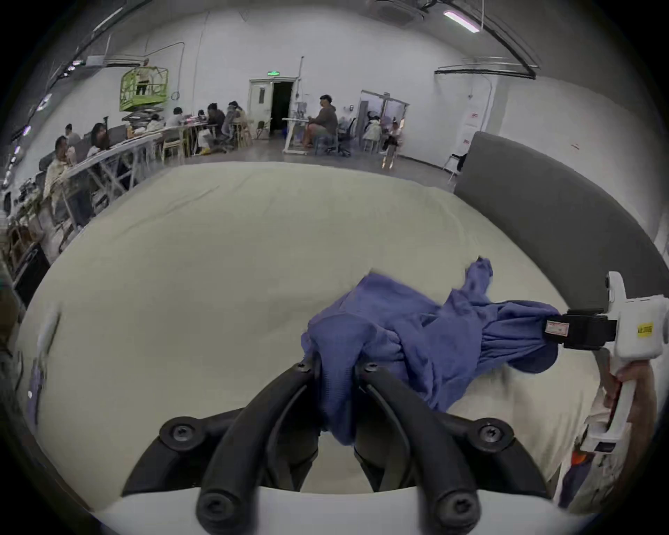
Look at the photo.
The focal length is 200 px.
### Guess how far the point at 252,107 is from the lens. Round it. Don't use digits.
Four hundred forty-six centimetres.

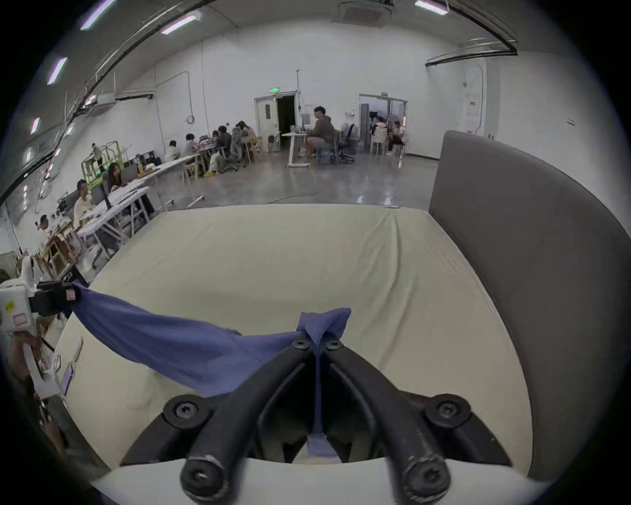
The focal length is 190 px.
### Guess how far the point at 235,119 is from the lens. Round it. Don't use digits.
Five hundred four centimetres.

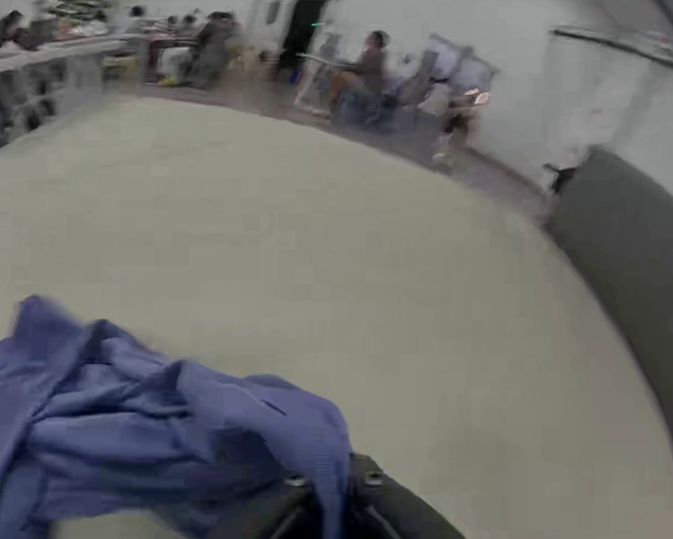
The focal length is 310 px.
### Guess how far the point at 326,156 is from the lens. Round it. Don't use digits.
Eighty-seven centimetres.

